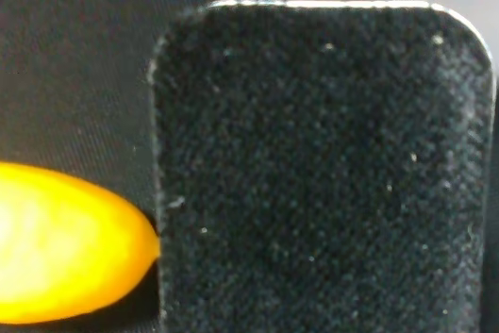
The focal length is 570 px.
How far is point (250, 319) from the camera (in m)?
0.09
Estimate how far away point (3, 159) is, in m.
0.24
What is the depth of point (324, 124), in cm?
8.3
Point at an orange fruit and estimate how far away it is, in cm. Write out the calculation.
Location: (78, 247)
Edge pixels: (79, 179), (79, 314)
Span in pixels = 314 - 179 = 135 px
Physical span ≈ 4.8 cm
Depth = focal length * physical span / span in pixels = 570 * 4.8 / 135 = 20.3 cm
